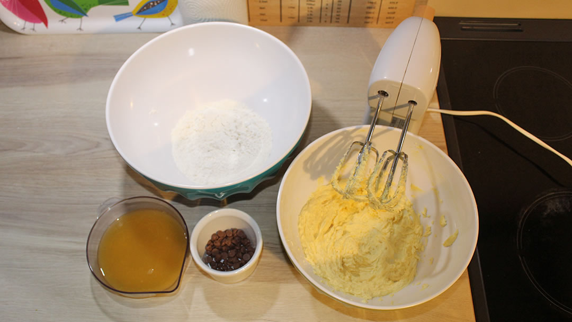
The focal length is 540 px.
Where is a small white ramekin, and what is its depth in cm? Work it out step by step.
Location: (223, 224)
Edges: (214, 210), (240, 280)
Apparent size = sqrt((240 - 214)^2 + (280 - 210)^2) = 75 px
Actual size: about 9.0 cm
Depth = focal length * actual size / apparent size = 540 * 9.0 / 75 = 64.8 cm
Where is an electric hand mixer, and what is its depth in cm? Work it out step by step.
Location: (398, 92)
Edges: (365, 200), (423, 18)
Apparent size = sqrt((423 - 365)^2 + (200 - 18)^2) = 191 px
Actual size: about 22.1 cm
Depth = focal length * actual size / apparent size = 540 * 22.1 / 191 = 62.5 cm
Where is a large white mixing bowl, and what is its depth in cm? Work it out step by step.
Location: (422, 192)
Edges: (286, 173), (475, 243)
Apparent size = sqrt((475 - 286)^2 + (243 - 173)^2) = 202 px
Actual size: about 24.9 cm
Depth = focal length * actual size / apparent size = 540 * 24.9 / 202 = 66.6 cm
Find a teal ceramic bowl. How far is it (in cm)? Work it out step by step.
Location: (198, 85)
Edges: (107, 123), (306, 75)
Apparent size = sqrt((306 - 107)^2 + (123 - 75)^2) = 205 px
Actual size: about 29.0 cm
Depth = focal length * actual size / apparent size = 540 * 29.0 / 205 = 76.4 cm
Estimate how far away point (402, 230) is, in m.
0.670
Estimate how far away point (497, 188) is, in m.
0.717
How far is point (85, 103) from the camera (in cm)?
80.9
